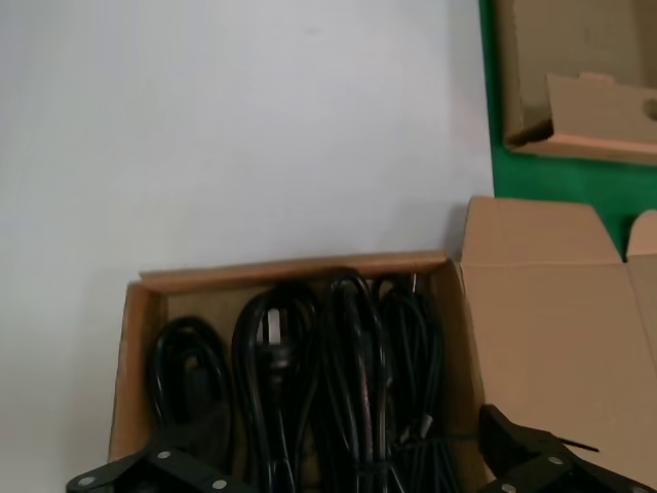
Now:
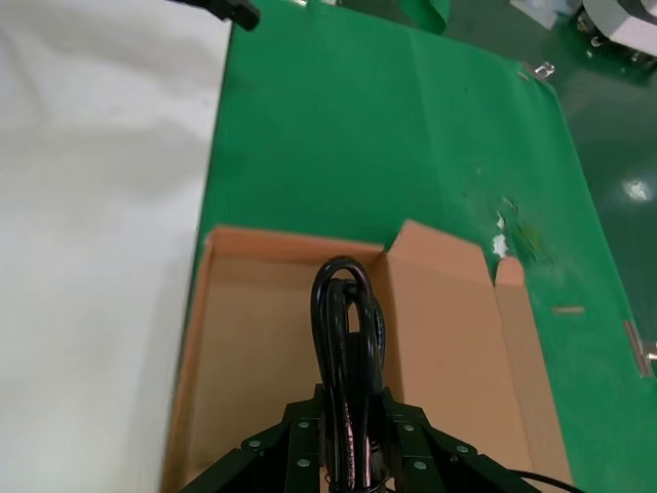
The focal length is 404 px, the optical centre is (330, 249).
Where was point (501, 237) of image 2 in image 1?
out of view
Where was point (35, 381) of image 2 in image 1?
[359, 28]
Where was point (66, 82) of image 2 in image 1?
out of view
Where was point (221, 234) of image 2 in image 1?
out of view
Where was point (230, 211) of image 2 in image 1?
out of view
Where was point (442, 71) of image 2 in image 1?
out of view
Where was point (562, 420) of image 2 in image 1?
out of view
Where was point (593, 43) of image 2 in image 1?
out of view
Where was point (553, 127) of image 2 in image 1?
out of view
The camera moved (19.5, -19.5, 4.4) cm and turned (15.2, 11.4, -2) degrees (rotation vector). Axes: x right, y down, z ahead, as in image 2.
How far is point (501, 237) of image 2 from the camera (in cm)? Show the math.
Match in image 1: out of view, so can't triangulate
Depth by eye: about 55.0 cm
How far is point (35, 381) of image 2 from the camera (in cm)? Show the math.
Match in image 1: (359, 28)
Lens distortion: small
Without the rotation = (359, 28) rotated by (-15.2, -11.4, 2) degrees = (284, 151)
Disparity in x = 284 - 35 = 249 px
Pixels from centre = 284 - 330 = -46 px
Depth = (focal length * move right - pixels from centre * move ahead) / disparity = (404 * 19.5 - (-46) * 4.4) / 249 = (7878 - (-202.4)) / 249 = 8080.4 / 249 = 32.5 cm
